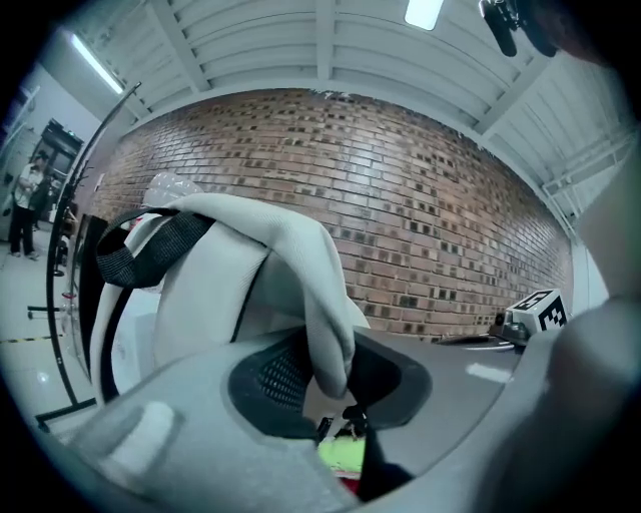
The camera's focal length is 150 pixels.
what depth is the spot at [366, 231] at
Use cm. 66.2
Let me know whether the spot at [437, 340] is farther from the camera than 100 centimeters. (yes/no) No
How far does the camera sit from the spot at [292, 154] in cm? 72.1
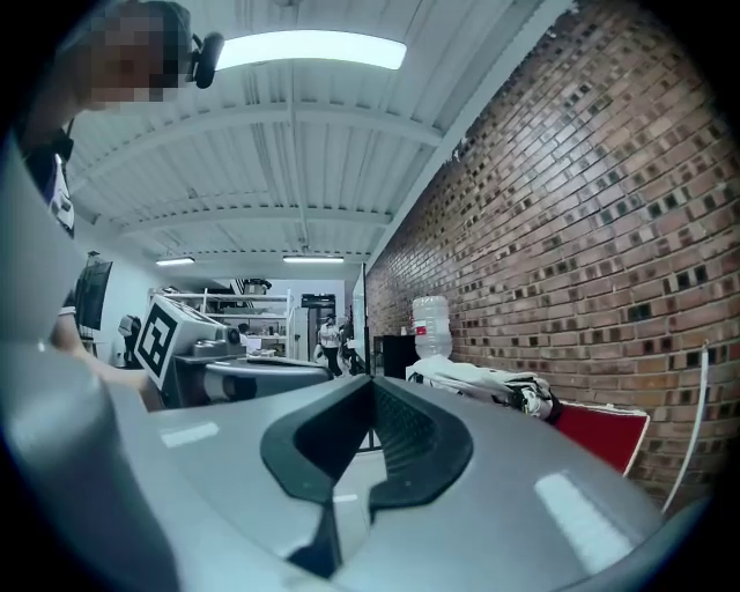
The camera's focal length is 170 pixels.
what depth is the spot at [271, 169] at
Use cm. 158.4
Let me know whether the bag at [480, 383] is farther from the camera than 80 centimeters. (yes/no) No
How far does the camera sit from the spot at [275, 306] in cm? 363.3
